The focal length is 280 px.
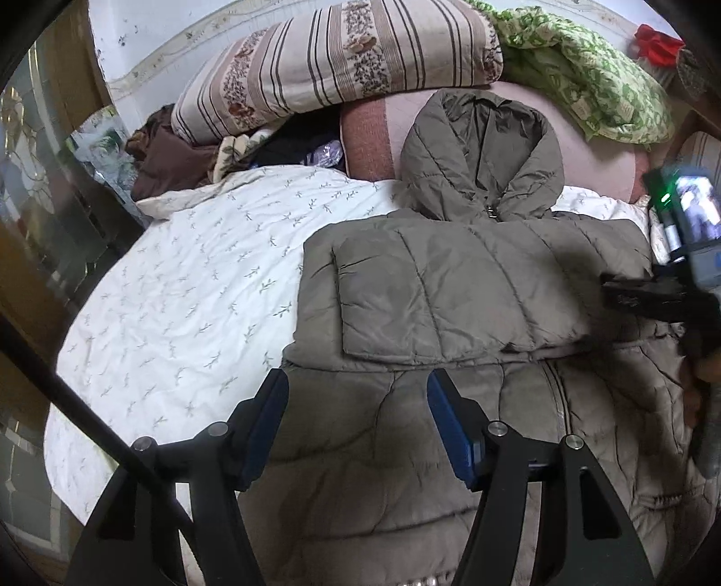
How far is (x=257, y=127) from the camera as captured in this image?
1.695 ft

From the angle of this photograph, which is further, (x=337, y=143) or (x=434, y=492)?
(x=337, y=143)

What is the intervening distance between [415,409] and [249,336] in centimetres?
20.1

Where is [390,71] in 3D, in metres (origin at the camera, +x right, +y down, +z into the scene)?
(0.058, -0.432, 0.385)

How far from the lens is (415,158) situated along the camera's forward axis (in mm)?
350

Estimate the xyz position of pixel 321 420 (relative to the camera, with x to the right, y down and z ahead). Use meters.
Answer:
(-0.029, 0.089, 0.194)

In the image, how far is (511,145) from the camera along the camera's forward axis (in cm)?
37.6

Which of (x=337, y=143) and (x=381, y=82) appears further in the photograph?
(x=337, y=143)

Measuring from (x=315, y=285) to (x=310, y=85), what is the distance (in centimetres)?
44.9

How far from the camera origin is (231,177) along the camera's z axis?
55.1 cm

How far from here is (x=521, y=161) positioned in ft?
1.221

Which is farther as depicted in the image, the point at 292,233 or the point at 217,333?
the point at 292,233

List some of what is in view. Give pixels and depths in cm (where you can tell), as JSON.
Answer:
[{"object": "large olive-grey quilted hooded coat", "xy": [405, 421], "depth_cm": 18.6}, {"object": "white leaf-print quilt", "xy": [203, 289], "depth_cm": 36.9}, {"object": "striped floral pillow", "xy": [334, 59]}, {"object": "green patterned blanket", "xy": [586, 77]}]

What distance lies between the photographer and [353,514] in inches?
5.79

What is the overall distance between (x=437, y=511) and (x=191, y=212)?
659 millimetres

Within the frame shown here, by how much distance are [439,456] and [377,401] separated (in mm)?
63

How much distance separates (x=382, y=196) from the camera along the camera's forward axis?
18.24 inches

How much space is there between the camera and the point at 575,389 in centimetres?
17.5
